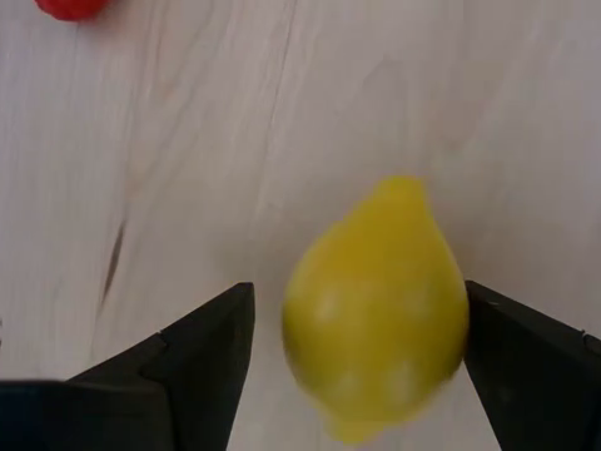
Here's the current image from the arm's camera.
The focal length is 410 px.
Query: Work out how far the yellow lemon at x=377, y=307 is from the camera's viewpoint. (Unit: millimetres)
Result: The depth is 81 mm.
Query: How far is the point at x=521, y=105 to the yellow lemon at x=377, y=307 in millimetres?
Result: Straight line: 72 mm.
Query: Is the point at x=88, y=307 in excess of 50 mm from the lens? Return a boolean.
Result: True
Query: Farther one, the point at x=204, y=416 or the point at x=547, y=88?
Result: My answer is the point at x=547, y=88.
